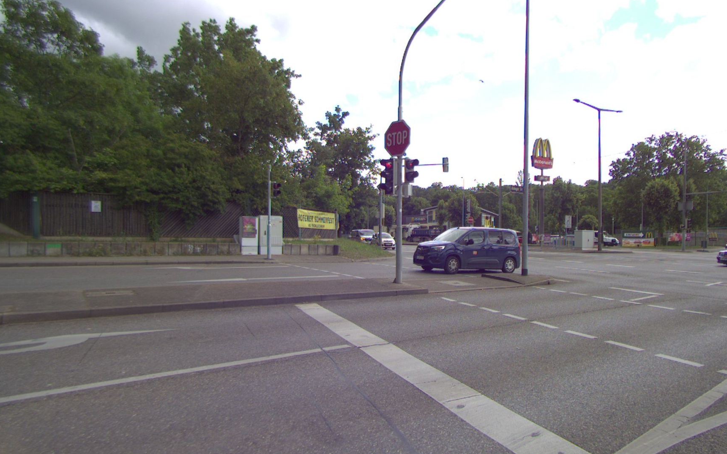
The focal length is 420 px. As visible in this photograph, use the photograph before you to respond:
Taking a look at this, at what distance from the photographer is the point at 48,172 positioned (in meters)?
16.7

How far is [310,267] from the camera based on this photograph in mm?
15247

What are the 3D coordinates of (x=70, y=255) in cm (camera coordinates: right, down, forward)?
(-1059, 101, 1548)

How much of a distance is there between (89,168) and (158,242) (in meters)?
4.25

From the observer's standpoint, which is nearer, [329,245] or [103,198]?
[103,198]

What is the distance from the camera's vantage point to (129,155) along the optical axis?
60.3 ft

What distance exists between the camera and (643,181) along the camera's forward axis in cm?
6083

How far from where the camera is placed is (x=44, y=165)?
16.7 m

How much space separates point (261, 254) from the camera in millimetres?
18739

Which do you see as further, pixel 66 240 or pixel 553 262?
pixel 553 262

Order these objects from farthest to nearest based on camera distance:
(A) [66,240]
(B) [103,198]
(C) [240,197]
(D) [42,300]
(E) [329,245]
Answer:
(E) [329,245] → (C) [240,197] → (B) [103,198] → (A) [66,240] → (D) [42,300]

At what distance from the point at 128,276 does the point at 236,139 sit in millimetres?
12368

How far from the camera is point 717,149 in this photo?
56.0 metres

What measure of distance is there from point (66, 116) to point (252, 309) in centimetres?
1558

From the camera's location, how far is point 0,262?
43.4ft

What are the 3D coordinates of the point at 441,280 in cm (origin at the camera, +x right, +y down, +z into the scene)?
(228, 151, 1200)

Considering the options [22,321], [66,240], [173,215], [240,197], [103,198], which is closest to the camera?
[22,321]

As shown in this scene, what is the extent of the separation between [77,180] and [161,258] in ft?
17.3

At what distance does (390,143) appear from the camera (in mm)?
11025

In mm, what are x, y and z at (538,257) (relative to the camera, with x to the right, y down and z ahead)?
(9744, 1641, 22730)

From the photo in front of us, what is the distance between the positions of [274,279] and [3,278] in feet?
20.8

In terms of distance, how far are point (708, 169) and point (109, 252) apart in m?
70.7
